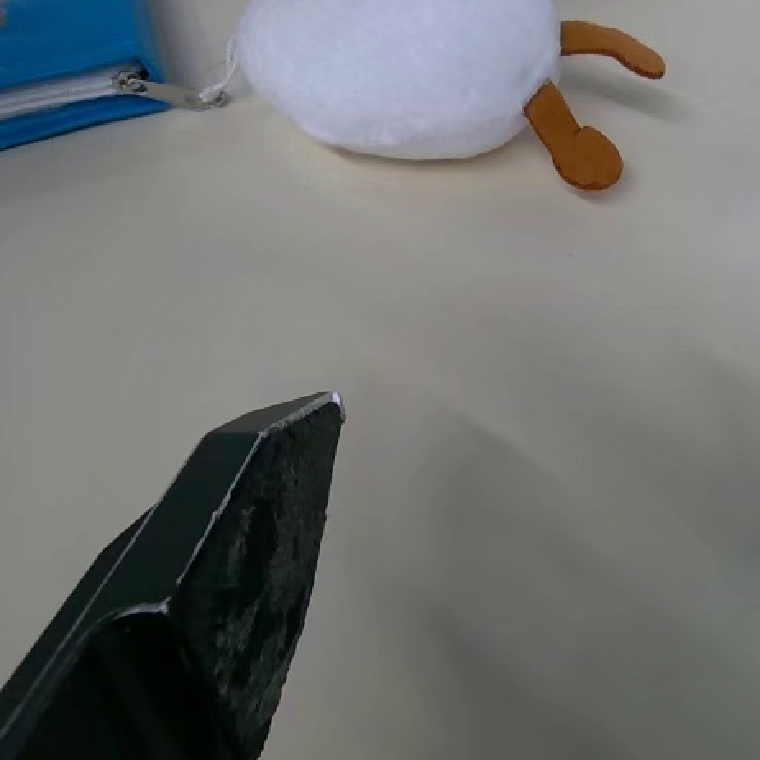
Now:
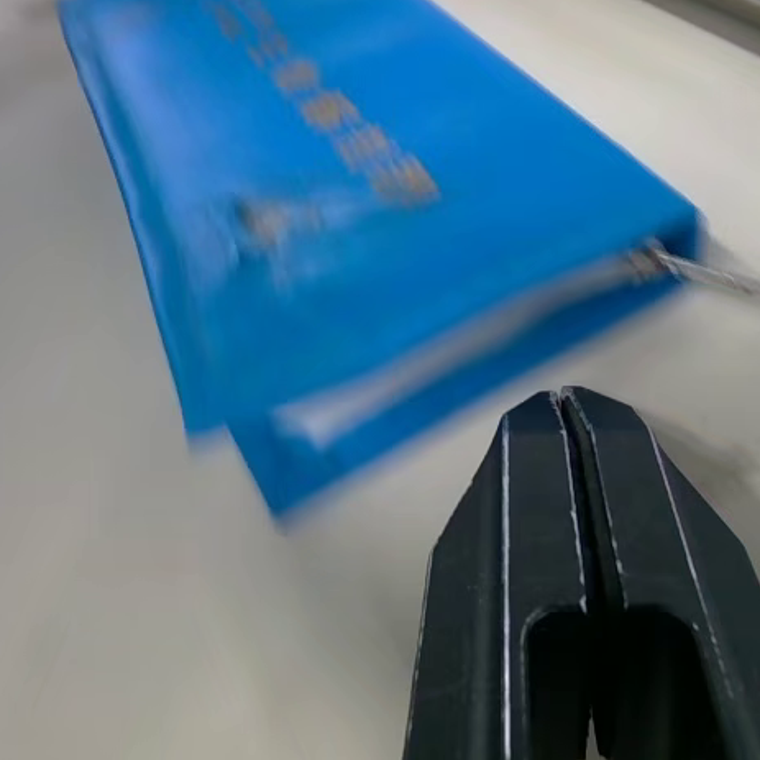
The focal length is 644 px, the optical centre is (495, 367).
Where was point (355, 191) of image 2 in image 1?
out of view
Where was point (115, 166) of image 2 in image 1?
out of view
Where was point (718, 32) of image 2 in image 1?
out of view
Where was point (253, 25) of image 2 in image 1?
out of view
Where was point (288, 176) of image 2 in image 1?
out of view
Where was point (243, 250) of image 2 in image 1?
out of view
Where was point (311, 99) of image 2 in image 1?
out of view
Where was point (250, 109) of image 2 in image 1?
out of view
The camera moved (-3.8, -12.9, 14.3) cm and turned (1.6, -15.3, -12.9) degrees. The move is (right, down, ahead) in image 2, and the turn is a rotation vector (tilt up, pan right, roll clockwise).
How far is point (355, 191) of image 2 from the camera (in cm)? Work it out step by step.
In image 1: out of view, so can't triangulate
Estimated depth ≈ 12.3 cm
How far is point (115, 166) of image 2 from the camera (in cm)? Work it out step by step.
In image 1: out of view, so can't triangulate
Estimated depth ≈ 13.9 cm
